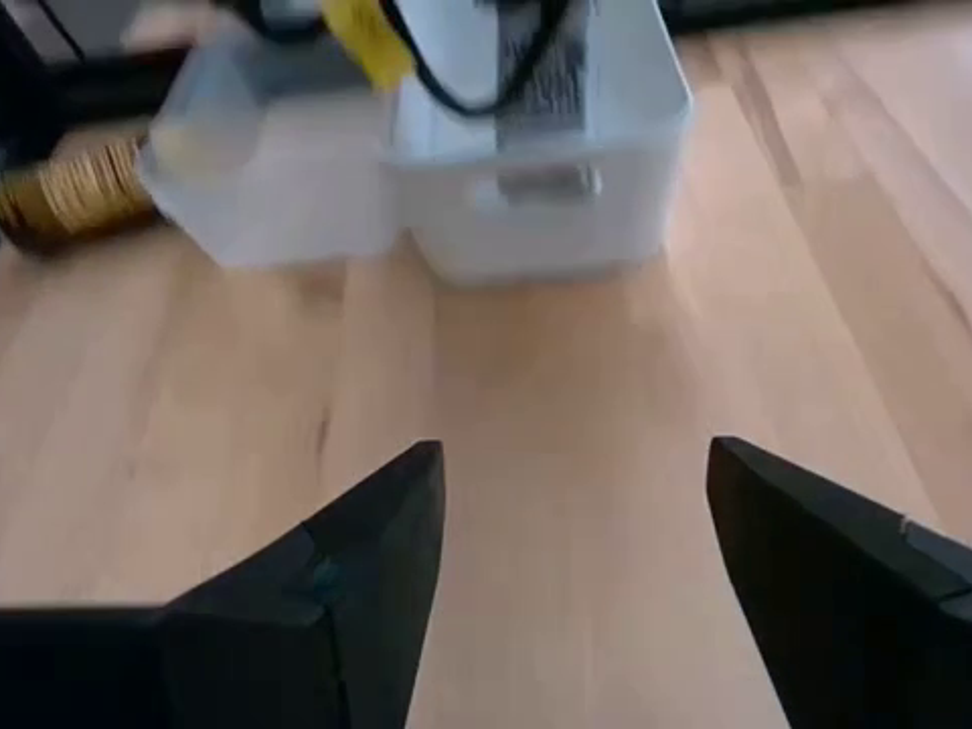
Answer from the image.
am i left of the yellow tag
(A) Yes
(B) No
(B)
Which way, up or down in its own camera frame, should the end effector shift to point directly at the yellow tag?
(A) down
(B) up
(B)
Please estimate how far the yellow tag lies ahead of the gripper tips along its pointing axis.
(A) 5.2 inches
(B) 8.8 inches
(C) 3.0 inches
(A)
